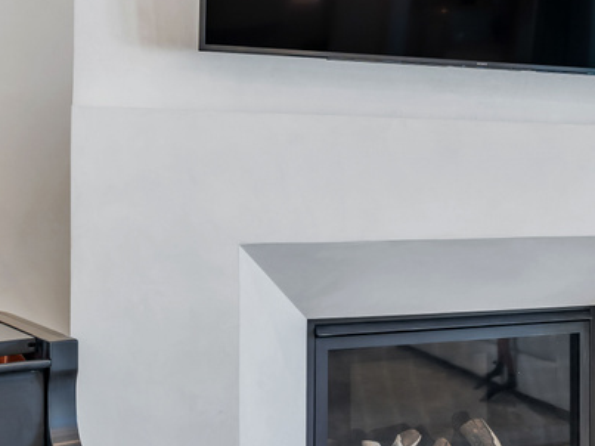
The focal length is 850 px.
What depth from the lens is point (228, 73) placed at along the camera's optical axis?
2.08 meters

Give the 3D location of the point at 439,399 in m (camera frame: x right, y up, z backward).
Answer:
(0.40, -0.49, -2.34)

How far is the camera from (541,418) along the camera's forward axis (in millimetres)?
2402

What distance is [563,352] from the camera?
94.4 inches

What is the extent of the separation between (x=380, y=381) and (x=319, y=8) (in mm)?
990

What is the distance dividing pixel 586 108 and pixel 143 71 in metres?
1.17

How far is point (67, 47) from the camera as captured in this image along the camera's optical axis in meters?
2.48

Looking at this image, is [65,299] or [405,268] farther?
[65,299]

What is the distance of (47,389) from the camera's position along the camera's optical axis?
5.28 ft

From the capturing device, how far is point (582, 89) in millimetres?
2273

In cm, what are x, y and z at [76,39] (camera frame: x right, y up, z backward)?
(-48, 41, -198)

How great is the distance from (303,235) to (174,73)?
0.48 metres

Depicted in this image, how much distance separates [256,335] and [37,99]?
3.15 ft

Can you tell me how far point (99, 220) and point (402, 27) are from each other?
834mm

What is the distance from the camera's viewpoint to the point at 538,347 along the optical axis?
2.39m

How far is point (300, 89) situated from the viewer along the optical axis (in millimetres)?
2111

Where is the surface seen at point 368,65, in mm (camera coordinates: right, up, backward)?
(184, 397, -2148)

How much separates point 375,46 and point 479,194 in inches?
17.3

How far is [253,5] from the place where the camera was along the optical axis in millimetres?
1975

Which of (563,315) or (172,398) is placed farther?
(563,315)

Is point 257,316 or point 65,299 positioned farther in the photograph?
point 65,299
